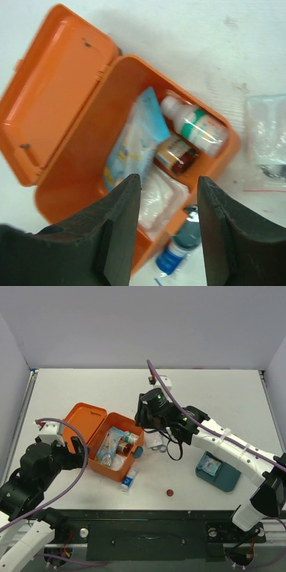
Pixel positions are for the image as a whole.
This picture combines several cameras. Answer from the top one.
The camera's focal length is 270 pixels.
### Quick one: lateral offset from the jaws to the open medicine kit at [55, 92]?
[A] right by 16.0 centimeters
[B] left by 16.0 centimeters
B

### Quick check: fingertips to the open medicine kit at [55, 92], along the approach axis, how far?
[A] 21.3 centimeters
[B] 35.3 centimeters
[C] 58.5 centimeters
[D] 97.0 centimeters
A

